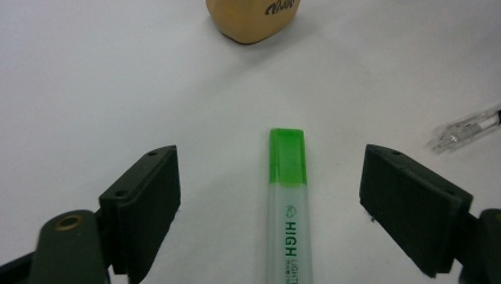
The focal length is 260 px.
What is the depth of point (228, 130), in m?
0.189
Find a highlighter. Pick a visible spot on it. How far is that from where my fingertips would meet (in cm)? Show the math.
Where the fingertips would meet: pixel (272, 159), depth ~ 11.4 cm
Highlighter: pixel (287, 195), depth ~ 15.7 cm
Ahead = object depth - fingertip depth = 15.7 - 11.4 = 4.3 cm
Right of the fingertips ~ 1.3 cm
Down from the fingertips ~ 2.5 cm
Distance = sqrt(ahead**2 + right**2 + down**2) = sqrt(4.3**2 + 1.3**2 + 2.5**2) = 5.1 cm
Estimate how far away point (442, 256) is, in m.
0.068
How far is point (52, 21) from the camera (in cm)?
23.0
